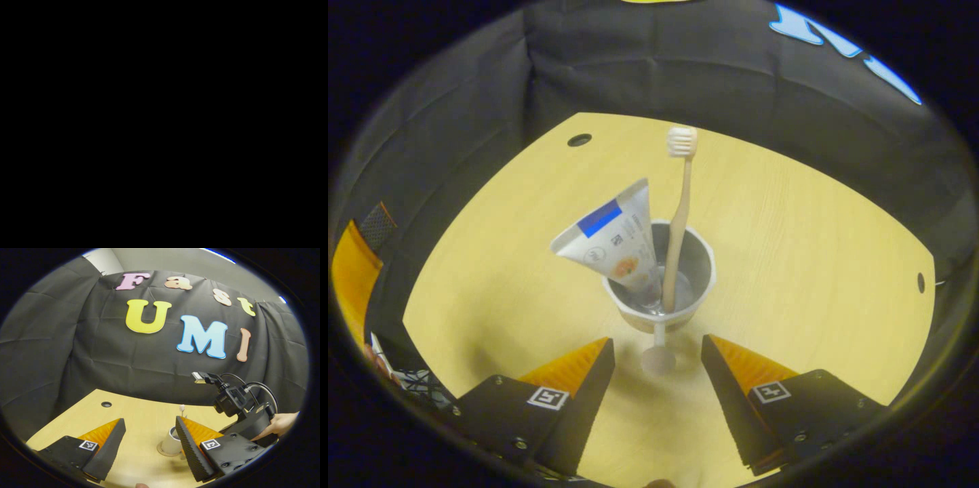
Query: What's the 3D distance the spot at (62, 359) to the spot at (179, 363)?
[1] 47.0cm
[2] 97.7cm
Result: [2]
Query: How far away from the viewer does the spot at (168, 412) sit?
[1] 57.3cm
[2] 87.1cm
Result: [1]
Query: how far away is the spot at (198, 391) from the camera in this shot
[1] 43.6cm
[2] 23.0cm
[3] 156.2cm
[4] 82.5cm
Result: [4]
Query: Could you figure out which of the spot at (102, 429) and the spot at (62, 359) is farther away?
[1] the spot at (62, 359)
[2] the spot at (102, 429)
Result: [1]
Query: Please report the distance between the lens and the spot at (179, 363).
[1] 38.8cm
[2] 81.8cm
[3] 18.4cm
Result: [2]
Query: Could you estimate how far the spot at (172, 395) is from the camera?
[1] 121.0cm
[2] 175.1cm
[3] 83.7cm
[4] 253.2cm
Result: [3]
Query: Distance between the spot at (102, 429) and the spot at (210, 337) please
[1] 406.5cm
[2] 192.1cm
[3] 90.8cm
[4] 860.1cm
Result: [3]
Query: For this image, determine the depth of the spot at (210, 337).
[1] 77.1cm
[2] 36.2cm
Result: [1]
